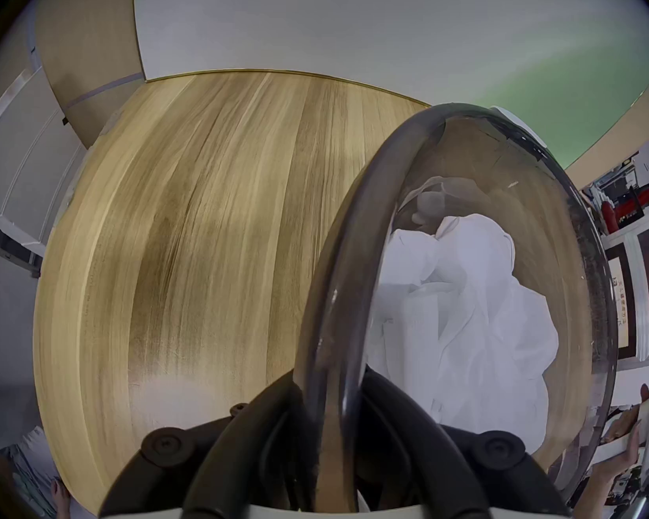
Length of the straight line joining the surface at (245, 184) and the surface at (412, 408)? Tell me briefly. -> ~23.7 cm
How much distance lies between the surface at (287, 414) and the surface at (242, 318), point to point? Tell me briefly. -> About 12.9 cm.
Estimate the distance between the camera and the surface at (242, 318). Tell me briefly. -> 18.1 cm or so.
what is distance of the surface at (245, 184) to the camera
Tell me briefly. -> Depth: 22.2 cm.
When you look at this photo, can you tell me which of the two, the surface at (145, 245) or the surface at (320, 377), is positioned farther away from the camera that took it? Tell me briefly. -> That's the surface at (145, 245).
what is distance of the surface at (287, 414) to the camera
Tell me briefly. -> The camera is 6.5 cm from the surface at (287, 414).
